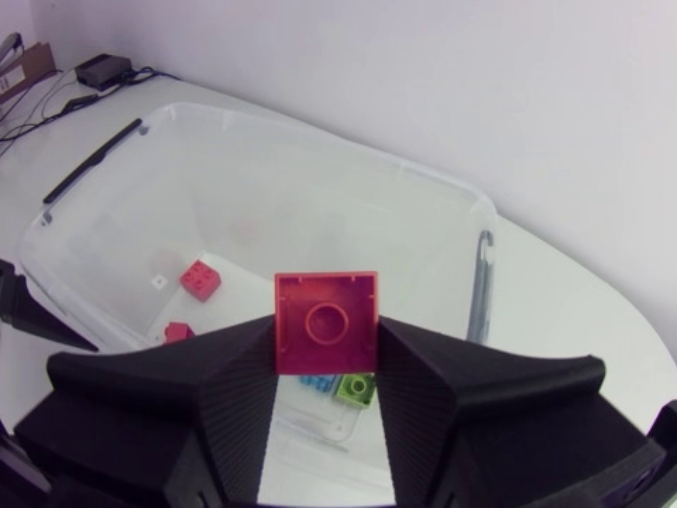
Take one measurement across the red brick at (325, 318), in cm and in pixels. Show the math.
Actual size ≈ 3.3 cm
Endpoints: (325, 272), (327, 374)
Size in the image = √((327 - 325)² + (374 - 272)²) = 102 px
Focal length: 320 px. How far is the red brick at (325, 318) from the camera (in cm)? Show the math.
Distance from the camera = focal length · actual size / size in the image = 320 · 3.3 / 102 = 10.4 cm
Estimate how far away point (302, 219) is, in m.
0.273
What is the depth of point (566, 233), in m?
0.410
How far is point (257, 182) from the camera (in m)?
0.265
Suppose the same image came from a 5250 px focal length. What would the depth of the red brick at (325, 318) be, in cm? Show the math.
Distance from the camera = focal length · actual size / size in the image = 5250 · 3.3 / 102 = 169.9 cm
